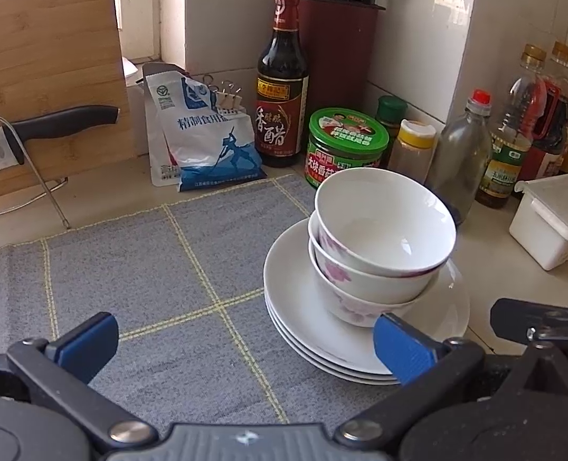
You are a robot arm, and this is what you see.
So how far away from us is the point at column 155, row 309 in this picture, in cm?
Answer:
33.8 cm.
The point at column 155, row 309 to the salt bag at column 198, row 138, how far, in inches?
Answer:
8.9 in.
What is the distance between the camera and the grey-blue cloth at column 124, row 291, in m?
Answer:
0.348 m.
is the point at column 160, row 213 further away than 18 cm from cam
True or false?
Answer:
True.
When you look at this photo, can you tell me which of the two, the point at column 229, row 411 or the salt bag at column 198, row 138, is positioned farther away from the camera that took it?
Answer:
The salt bag at column 198, row 138.
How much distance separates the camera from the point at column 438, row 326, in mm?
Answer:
316 mm.
